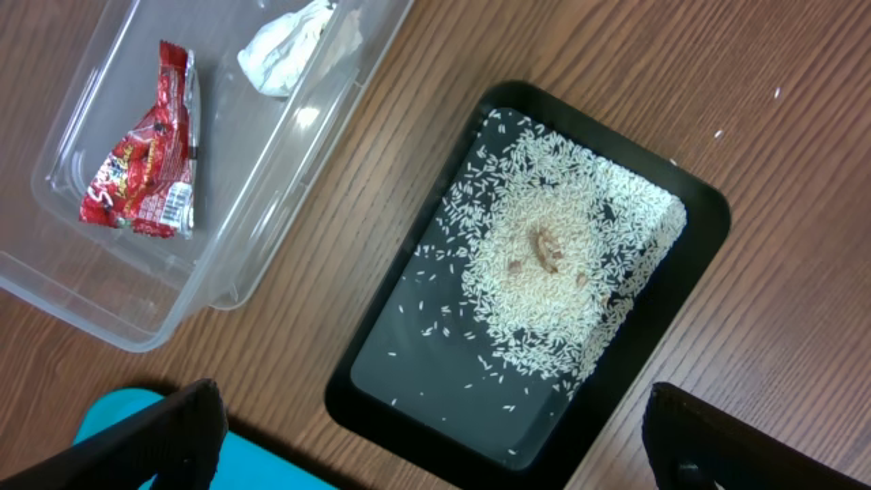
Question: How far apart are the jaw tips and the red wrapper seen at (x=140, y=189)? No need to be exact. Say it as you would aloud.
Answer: Thirty centimetres

